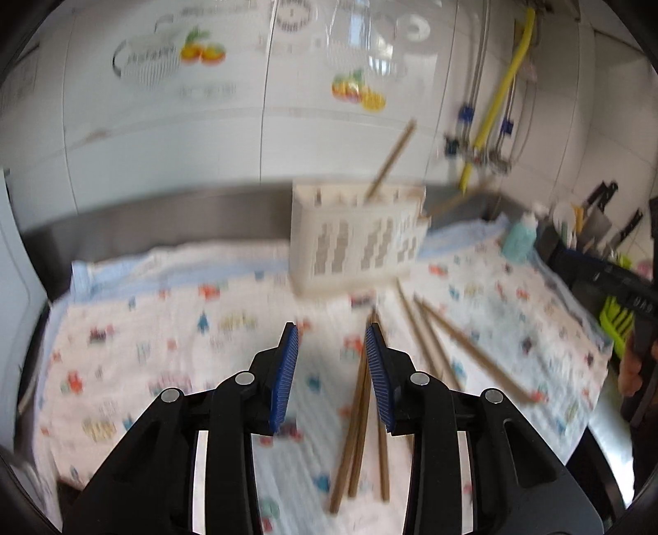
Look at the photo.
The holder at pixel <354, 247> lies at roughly 11.9 inches from the camera.
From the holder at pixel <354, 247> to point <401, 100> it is 11.3 inches.
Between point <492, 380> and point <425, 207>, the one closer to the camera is point <492, 380>.
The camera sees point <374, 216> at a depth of 11.0 inches.
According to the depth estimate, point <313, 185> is 11.6 inches from the camera.
